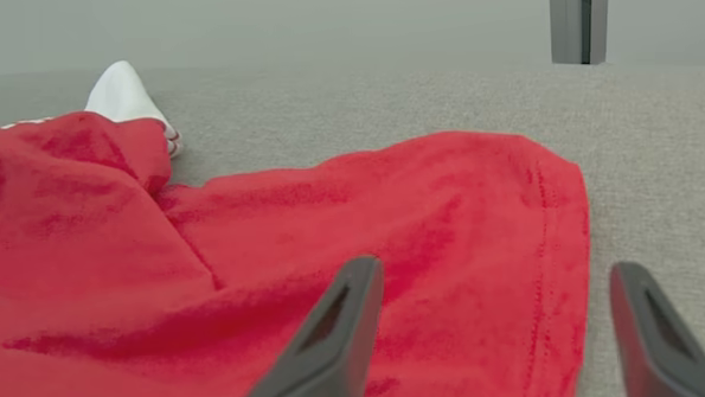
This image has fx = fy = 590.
### Between the spot at pixel column 499, row 55 and the spot at pixel column 527, row 281, what's closest to the camera? Answer in a sentence.
Between the spot at pixel column 499, row 55 and the spot at pixel column 527, row 281, the lens is nearest to the spot at pixel column 527, row 281.

### Camera-to-spot at pixel column 312, row 135 range, in metres? Answer in a sentence.
The spot at pixel column 312, row 135 appears at a camera distance of 0.335 m.

### Depth of the spot at pixel column 319, row 31 from the viewer, in metres? Answer in a sentence.
From the viewpoint of this photo, the spot at pixel column 319, row 31 is 0.775 m away.

### If I'm looking through this camera, how far away is the spot at pixel column 279, row 267, in metres? Answer in a sentence.
The spot at pixel column 279, row 267 sits 0.213 m from the camera.

